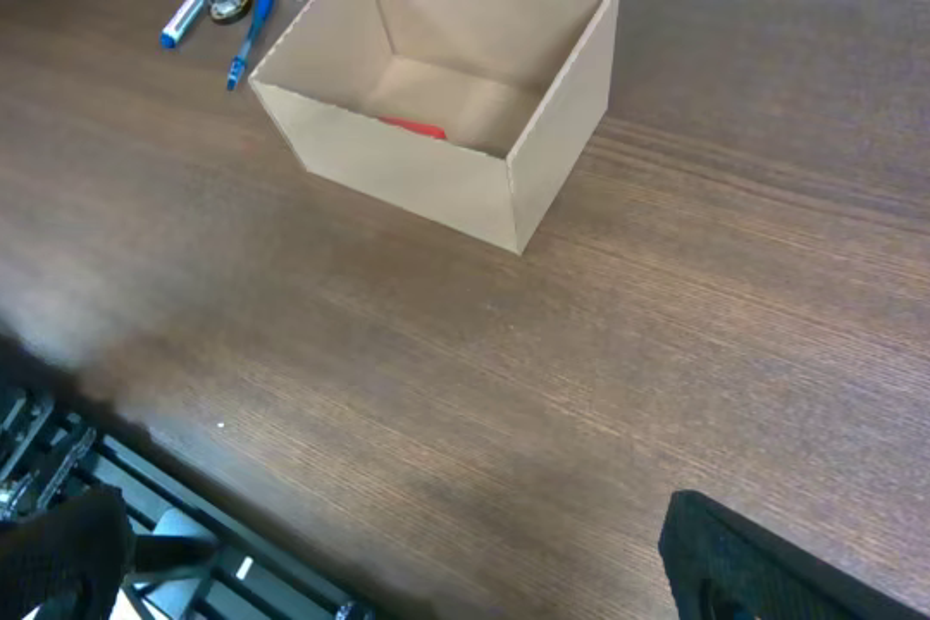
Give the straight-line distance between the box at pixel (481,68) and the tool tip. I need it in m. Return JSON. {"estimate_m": 0.415}
